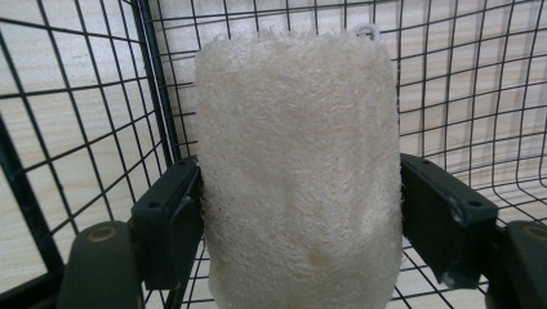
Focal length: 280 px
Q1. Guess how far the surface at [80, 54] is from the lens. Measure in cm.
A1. 11.9 cm.

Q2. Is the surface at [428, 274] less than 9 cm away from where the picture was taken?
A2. No.

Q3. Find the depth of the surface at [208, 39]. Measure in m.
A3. 0.120 m.

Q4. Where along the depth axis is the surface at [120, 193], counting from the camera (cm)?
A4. 13.9 cm.

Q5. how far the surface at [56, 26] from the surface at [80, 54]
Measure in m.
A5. 0.013 m.

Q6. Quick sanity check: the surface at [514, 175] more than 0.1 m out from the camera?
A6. Yes.

